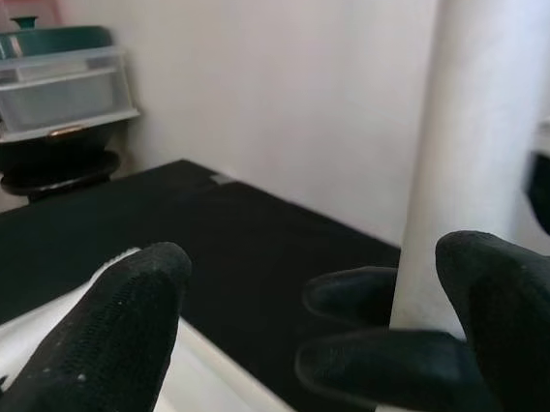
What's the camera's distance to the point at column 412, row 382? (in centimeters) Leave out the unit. 10.5
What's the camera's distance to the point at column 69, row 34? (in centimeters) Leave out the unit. 80.8
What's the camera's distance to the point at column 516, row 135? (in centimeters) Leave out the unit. 10.9
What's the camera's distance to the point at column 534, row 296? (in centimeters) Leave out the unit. 6.7
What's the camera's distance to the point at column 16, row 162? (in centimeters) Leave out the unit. 85.5
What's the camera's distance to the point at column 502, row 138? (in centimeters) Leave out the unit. 10.9
